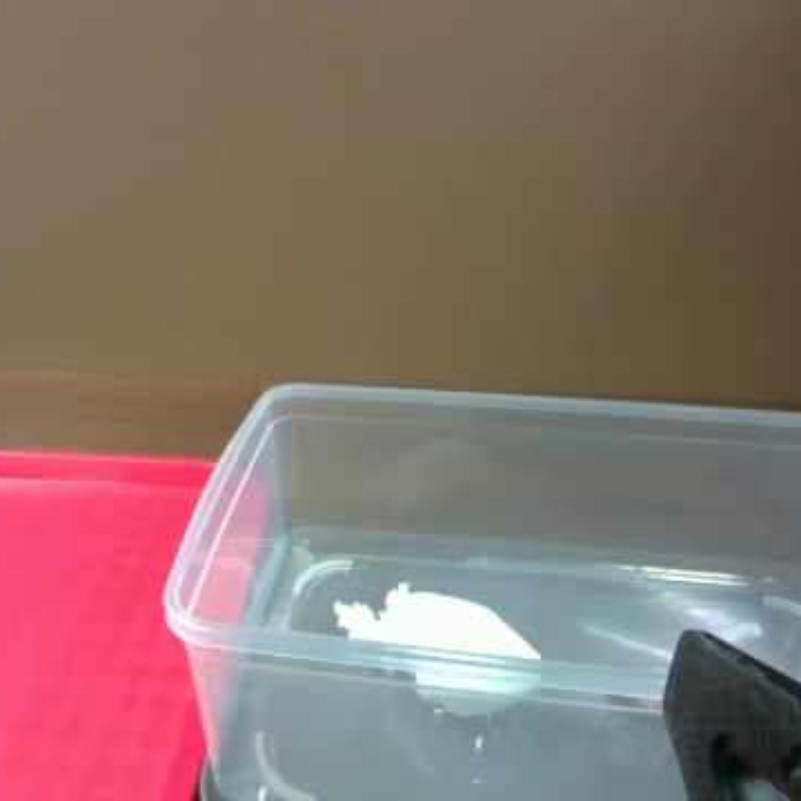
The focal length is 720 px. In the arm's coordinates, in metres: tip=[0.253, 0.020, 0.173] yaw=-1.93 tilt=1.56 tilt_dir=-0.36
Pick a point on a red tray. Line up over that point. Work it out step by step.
Red tray: pixel (12, 546)
Where the gripper would land: below the image
Error right in the image ~ -0.181 m
Error up in the image ~ 0.268 m
Image right, in the arm's axes = (cos(yaw), sin(yaw)) = (cos(-1.93), sin(-1.93)) = (-0.352, -0.936)
Image up, in the arm's axes = (-sin(yaw), cos(yaw)) = (0.936, -0.352)
Move = error right * image right + error up * image up = -0.181 * (-0.352, -0.936) + 0.268 * (0.936, -0.352) = (0.315, 0.075) m
Goal = tip + move = (0.253, 0.020) + (0.315, 0.075) = (0.568, 0.095) m
Distance to move = sqrt(0.315**2 + 0.075**2) = 0.324 m
Lined up before moving (within 0.02 m)? 0.324 >= 0.02, so no
